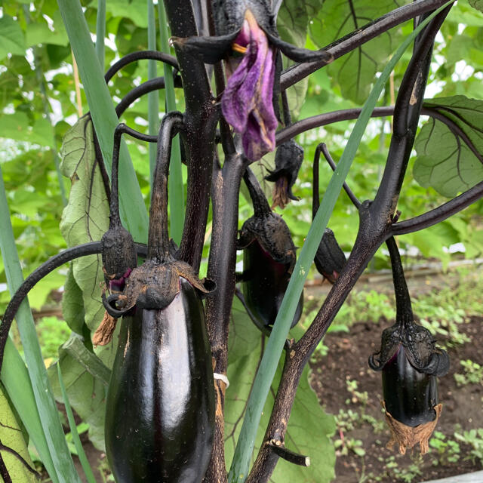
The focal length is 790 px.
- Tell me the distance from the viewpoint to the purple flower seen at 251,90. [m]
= 0.306
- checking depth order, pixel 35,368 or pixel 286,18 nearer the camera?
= pixel 35,368
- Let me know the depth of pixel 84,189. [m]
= 0.477
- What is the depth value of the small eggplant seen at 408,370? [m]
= 0.461
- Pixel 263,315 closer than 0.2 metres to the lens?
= No.
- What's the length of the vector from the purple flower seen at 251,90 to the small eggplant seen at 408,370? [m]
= 0.226
